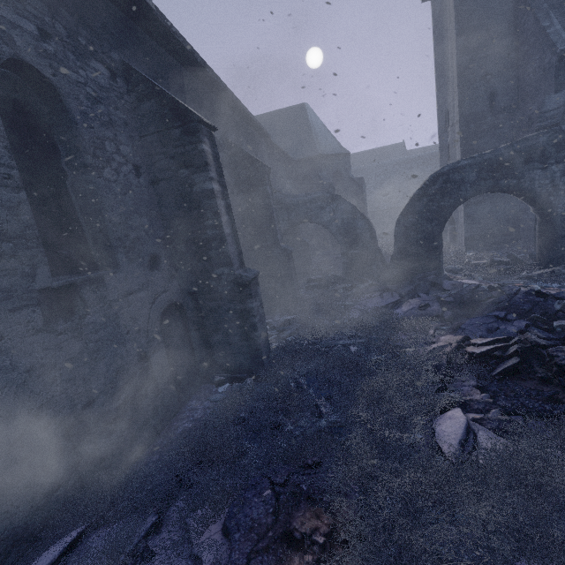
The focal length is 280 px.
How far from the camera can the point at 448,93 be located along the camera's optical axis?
570 inches

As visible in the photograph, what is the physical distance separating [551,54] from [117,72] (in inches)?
592

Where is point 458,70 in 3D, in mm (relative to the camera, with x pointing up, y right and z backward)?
(9870, 8187, -13133)

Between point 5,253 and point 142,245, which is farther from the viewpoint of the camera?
point 142,245

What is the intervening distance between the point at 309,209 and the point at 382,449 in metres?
9.71

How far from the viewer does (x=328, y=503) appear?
2.86 m

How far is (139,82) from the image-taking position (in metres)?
4.85

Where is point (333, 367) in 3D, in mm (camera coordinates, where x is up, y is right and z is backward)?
(-1602, 955, -5312)

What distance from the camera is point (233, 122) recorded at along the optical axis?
980 centimetres

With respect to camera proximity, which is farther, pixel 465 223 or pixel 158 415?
pixel 465 223

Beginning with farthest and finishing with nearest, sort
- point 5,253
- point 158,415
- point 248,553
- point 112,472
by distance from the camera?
point 158,415, point 112,472, point 5,253, point 248,553

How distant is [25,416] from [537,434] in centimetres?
551

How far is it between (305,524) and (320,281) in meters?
10.1

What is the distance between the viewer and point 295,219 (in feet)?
39.0

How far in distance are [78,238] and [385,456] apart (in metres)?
4.97

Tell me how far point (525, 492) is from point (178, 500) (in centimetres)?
341

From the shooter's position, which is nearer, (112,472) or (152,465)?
(112,472)

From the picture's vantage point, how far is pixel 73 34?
13.2ft

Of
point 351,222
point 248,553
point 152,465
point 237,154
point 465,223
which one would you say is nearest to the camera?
point 248,553

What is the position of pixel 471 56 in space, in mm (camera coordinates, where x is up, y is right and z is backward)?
(10317, 8662, -12922)

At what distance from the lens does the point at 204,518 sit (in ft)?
8.98

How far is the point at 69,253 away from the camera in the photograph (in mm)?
3936

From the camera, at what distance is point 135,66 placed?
5.23 meters
